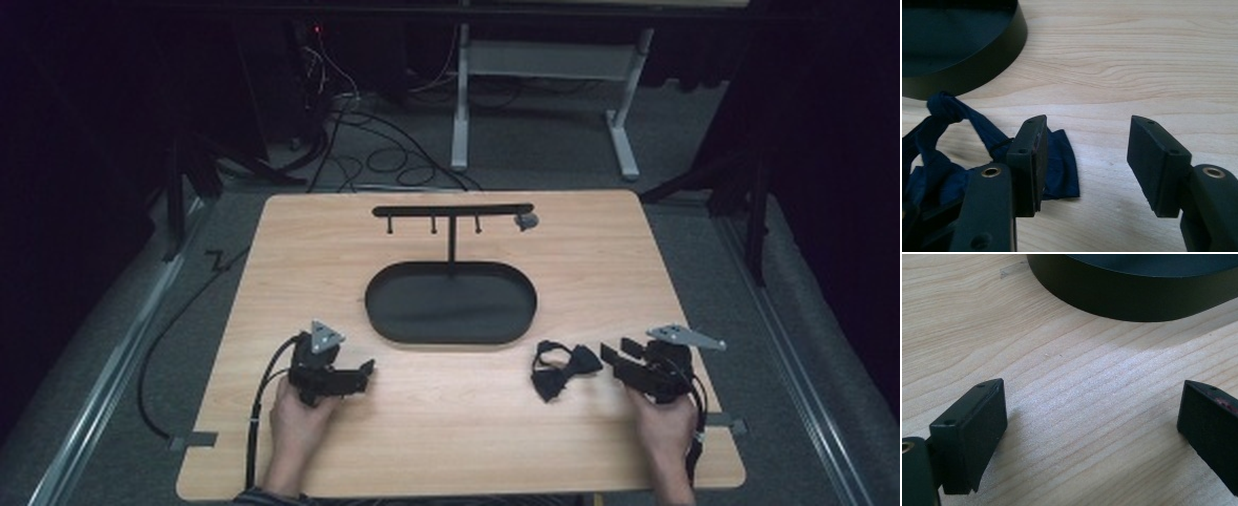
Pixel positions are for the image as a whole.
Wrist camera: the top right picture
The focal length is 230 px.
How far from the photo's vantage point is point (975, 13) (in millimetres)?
279

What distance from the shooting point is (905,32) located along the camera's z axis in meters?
0.285

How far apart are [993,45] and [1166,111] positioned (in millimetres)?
146

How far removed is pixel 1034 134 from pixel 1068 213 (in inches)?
2.63

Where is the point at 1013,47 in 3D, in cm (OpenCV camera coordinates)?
(-5.2, -7.3, 21.2)

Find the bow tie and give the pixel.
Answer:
(933, 167)

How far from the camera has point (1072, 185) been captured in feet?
0.447

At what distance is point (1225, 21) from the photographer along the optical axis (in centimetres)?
20.1

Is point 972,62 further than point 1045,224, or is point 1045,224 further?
point 972,62

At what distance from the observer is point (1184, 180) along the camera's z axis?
0.242ft

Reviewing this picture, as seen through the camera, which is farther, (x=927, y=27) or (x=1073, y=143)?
(x=927, y=27)

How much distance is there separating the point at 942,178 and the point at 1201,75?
192 mm

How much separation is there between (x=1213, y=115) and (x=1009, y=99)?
0.152m

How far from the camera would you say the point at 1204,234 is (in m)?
0.062

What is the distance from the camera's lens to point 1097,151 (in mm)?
151

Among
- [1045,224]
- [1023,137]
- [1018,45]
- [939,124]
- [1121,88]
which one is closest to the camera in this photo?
[1023,137]

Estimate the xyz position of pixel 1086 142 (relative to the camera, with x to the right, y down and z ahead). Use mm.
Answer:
(11, 11, 156)

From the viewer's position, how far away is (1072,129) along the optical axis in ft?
0.537
